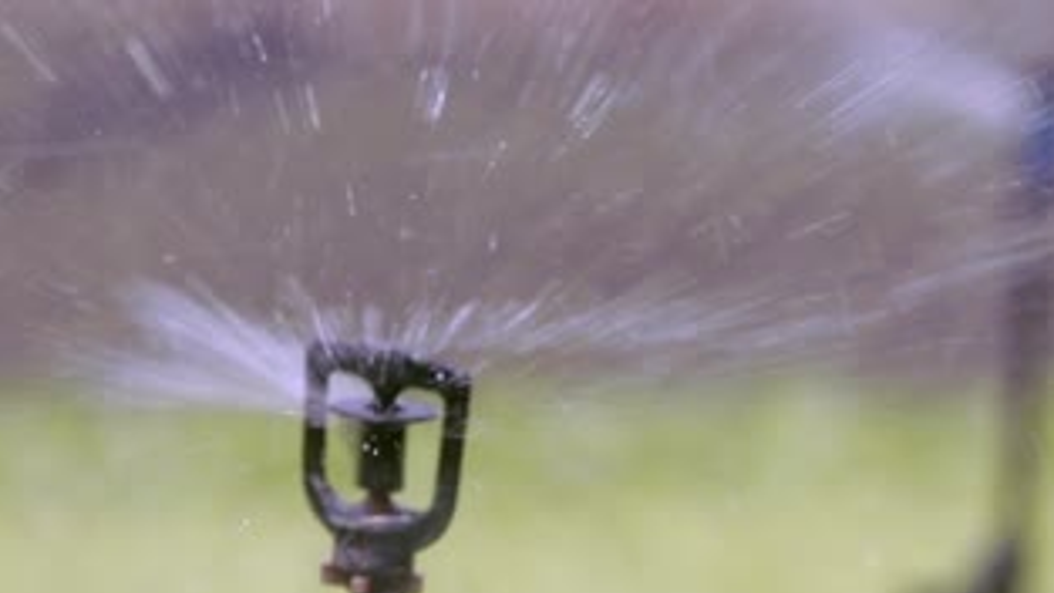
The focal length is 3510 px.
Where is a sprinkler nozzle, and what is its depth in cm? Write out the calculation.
Location: (382, 459)
Edges: (378, 587), (385, 348)
Size in pixels = sqrt((385 - 378)**2 + (587 - 348)**2) = 239 px
Actual size ~ 5.4 cm
Distance from the camera = focal length * actual size / size in pixels = 3510 * 5.4 / 239 = 79.3 cm
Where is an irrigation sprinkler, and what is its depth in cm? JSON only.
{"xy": [998, 584], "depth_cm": 138.6}
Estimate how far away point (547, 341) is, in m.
0.90
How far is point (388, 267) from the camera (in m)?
0.87
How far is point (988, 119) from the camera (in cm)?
105.3
